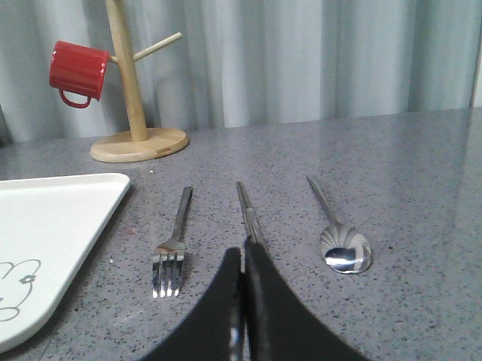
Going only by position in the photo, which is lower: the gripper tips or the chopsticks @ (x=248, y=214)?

The gripper tips.

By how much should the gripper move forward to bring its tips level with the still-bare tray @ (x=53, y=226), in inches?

Approximately 8.7 inches.

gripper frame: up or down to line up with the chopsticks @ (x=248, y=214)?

Down.

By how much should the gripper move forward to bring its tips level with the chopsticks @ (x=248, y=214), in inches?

Approximately 8.8 inches.

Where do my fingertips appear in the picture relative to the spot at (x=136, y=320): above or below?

Above.

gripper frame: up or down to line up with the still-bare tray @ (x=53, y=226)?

Down.

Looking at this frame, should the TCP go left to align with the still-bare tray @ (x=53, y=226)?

Yes.

